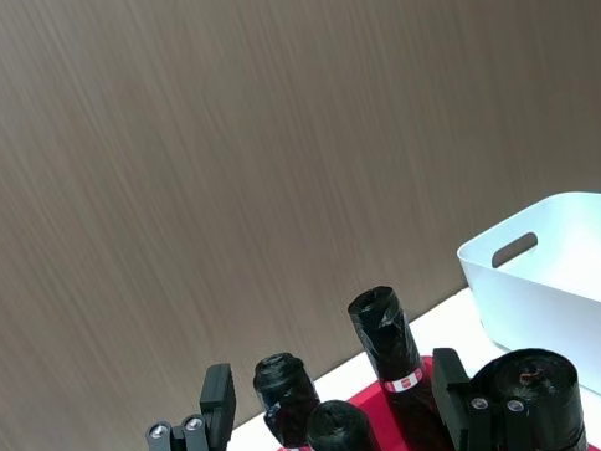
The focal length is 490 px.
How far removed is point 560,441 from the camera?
0.851 ft

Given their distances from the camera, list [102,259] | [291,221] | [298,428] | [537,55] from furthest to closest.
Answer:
[537,55], [291,221], [102,259], [298,428]

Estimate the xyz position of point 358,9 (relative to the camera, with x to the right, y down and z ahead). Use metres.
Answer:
(0.068, -0.253, 0.563)

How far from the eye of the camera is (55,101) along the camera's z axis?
456 millimetres

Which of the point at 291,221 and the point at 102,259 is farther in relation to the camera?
the point at 291,221

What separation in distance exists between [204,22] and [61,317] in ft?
1.07

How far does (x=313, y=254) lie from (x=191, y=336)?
0.547 ft

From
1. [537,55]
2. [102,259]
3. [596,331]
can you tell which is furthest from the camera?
[537,55]

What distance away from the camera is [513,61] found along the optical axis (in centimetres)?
66.7

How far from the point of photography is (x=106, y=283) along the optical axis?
49.8 cm

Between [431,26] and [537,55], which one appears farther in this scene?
[537,55]

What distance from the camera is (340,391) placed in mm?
584

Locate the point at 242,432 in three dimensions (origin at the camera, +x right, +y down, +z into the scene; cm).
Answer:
(-6.7, 24.0, 57.3)

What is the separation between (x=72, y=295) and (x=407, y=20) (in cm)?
49.1

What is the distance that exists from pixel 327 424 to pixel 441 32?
51.5cm

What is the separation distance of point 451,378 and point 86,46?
0.45 m

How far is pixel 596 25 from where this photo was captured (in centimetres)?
71.6

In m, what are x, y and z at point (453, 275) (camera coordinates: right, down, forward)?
(0.216, 0.070, 0.685)

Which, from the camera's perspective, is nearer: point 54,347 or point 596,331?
point 596,331

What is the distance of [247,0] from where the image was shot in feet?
1.68

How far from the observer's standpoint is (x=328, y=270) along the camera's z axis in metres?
0.60

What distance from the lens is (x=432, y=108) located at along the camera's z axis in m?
0.63

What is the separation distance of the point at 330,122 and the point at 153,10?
0.22m
